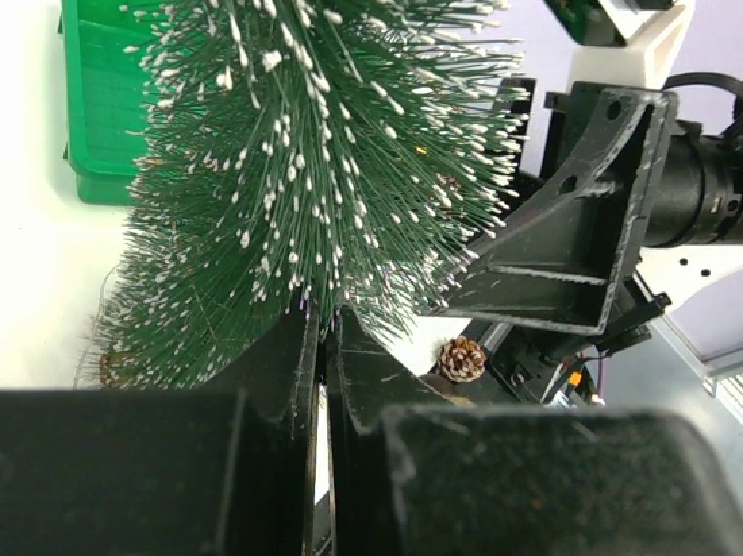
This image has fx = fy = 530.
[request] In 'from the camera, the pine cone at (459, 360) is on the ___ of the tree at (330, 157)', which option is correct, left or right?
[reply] Right
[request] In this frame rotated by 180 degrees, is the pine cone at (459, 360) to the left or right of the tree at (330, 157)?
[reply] Left
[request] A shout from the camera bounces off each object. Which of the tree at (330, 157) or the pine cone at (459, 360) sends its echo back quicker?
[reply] The tree
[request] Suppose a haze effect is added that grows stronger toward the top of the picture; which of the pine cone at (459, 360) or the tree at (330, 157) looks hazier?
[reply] The tree
